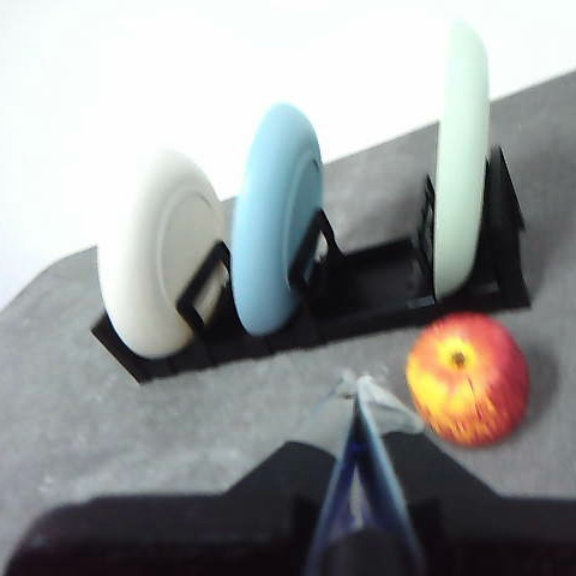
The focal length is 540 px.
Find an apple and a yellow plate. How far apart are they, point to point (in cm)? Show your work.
Apple: at (468, 378), depth ≈ 30.2 cm
Yellow plate: at (156, 252), depth ≈ 46.7 cm
Difference across the image ≈ 24.9 cm
Depth difference = 46.7 − 30.2 = 16.5 cm
Total distance = √(difference across the image² + depth difference²) = √(24.9² + 16.5²) = 29.9 cm
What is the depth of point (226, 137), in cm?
85.6
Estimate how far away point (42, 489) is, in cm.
49.5
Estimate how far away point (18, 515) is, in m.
0.48
